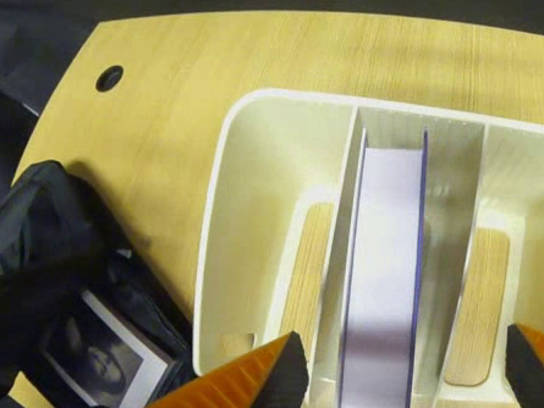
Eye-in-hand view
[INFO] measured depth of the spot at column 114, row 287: 43 cm
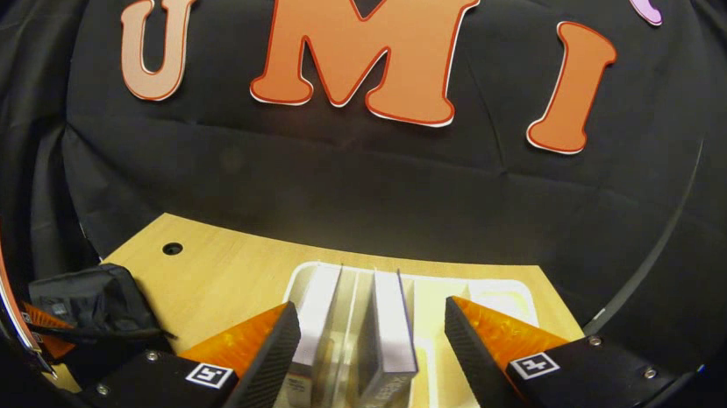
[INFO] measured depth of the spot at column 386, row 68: 41 cm
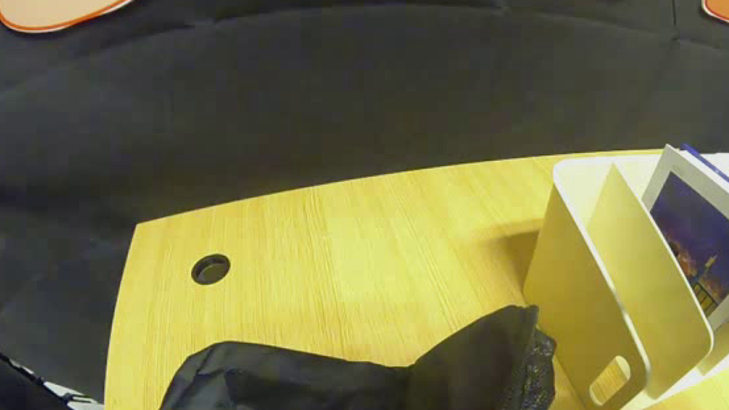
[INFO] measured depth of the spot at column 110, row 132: 50 cm
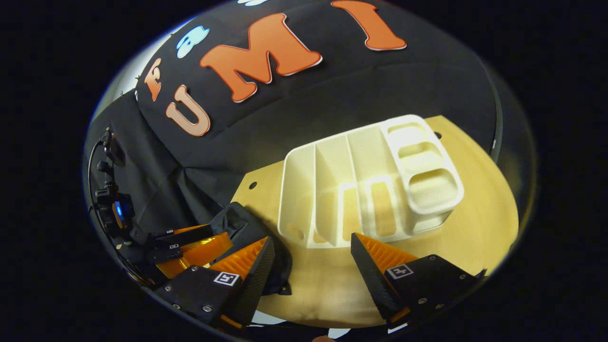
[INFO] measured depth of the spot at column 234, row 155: 77 cm
